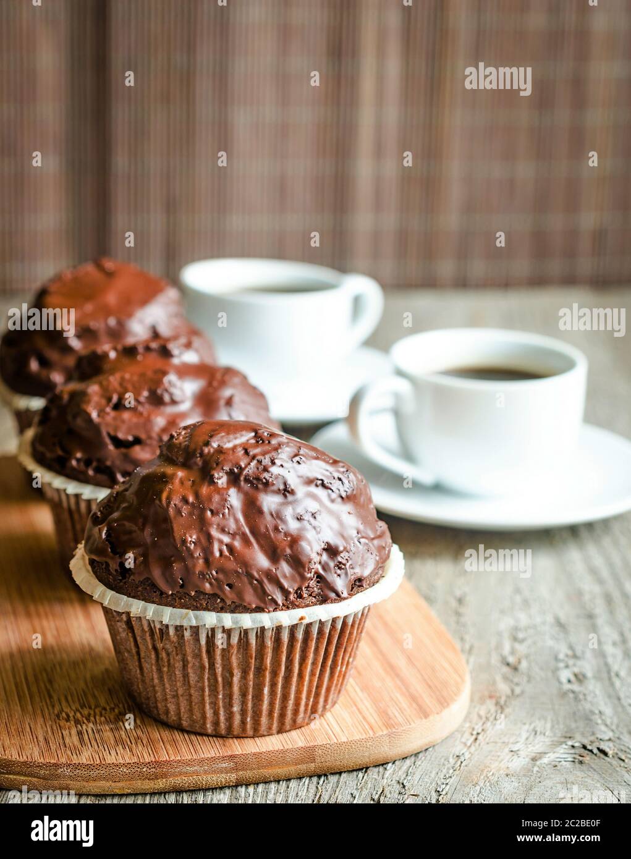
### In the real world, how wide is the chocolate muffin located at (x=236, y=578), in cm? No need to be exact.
I'd say 8 cm.

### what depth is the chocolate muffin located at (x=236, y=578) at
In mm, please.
406 mm.

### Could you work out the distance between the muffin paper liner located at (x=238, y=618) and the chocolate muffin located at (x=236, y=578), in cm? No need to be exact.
Around 1 cm, point to point.

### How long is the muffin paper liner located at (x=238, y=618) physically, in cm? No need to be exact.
I'd say 7 cm.

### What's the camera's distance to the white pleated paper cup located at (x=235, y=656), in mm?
I'd say 416 mm.

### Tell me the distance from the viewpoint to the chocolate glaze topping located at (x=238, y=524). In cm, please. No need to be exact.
Close to 41 cm.

